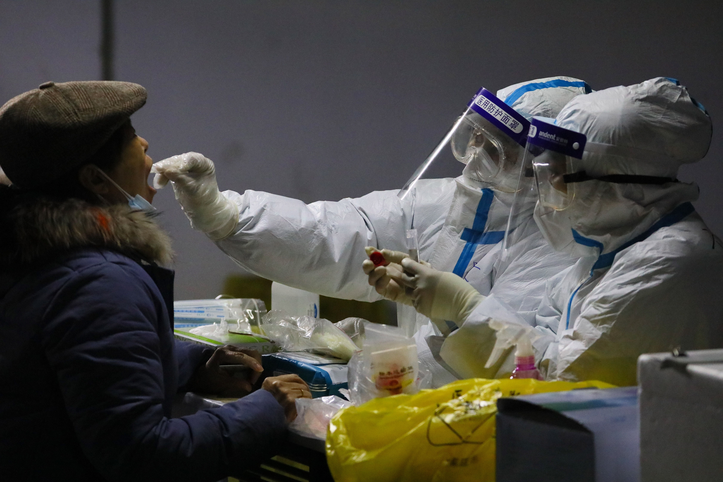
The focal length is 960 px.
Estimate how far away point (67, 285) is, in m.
1.426
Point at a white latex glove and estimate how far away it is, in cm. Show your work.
Pixel: (437, 292)
Endpoints: (385, 256), (473, 309)
Span in pixels = √((473 - 385)² + (309 - 256)²) = 103 px
Physical span ≈ 18.2 cm
Distance = focal length × physical span / span in pixels = 960 × 18.2 / 103 = 169.6 cm
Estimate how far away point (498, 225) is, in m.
1.868
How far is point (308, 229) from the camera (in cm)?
207.2
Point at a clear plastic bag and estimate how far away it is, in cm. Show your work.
Pixel: (307, 334)
Endpoints: (262, 321), (358, 348)
Span in pixels = √((358 - 262)² + (348 - 321)²) = 100 px
Physical span ≈ 21.0 cm
Distance = focal length × physical span / span in pixels = 960 × 21.0 / 100 = 201.6 cm
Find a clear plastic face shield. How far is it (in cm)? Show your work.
Pixel: (547, 175)
Endpoints: (505, 259), (565, 128)
Span in pixels = √((565 - 505)² + (259 - 128)²) = 144 px
Physical span ≈ 24.3 cm
Distance = focal length × physical span / span in pixels = 960 × 24.3 / 144 = 162.0 cm
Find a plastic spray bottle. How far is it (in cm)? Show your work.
Pixel: (521, 350)
Endpoints: (497, 319), (537, 379)
Span in pixels = √((537 - 497)² + (379 - 319)²) = 72 px
Physical span ≈ 12.1 cm
Distance = focal length × physical span / span in pixels = 960 × 12.1 / 72 = 161.3 cm
